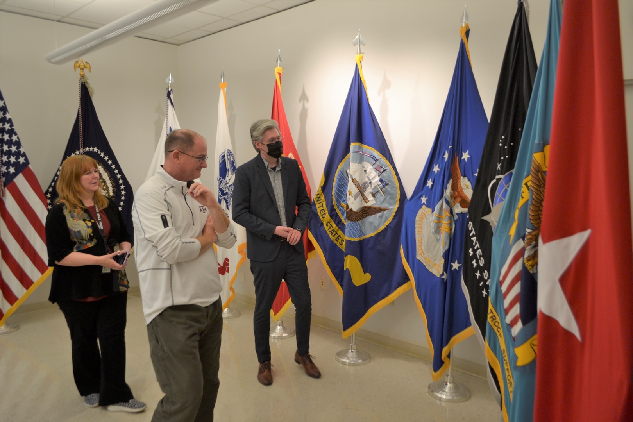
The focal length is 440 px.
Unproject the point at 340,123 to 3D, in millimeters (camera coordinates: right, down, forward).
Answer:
(184, -669, 3396)

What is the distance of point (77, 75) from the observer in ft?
15.7

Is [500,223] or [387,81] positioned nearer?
[500,223]

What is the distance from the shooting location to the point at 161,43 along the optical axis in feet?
17.8

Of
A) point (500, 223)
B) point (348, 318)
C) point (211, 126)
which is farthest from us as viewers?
point (211, 126)

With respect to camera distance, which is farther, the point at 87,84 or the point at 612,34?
the point at 87,84

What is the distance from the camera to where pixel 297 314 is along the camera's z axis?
3.11m

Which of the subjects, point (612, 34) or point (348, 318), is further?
point (348, 318)

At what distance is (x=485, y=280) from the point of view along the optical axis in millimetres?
2162

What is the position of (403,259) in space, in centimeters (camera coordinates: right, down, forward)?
(59, 33, 302)

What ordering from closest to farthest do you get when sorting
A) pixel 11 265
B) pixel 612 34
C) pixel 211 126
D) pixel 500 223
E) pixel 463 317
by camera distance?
pixel 612 34 < pixel 500 223 < pixel 463 317 < pixel 11 265 < pixel 211 126

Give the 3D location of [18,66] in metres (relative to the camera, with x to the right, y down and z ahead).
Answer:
(-2.95, -1.43, 4.39)

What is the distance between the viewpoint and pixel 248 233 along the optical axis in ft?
10.3

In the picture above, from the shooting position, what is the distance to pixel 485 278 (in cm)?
216

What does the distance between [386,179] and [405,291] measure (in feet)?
2.70

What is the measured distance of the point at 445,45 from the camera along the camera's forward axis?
124 inches

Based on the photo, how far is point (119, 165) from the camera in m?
4.70

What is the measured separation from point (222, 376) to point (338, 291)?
1.20m

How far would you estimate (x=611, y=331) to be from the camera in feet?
2.91

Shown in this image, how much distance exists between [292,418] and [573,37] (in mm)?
2350

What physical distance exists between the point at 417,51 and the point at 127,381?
314cm

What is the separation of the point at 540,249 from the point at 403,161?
246 centimetres

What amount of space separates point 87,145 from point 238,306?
2279 mm
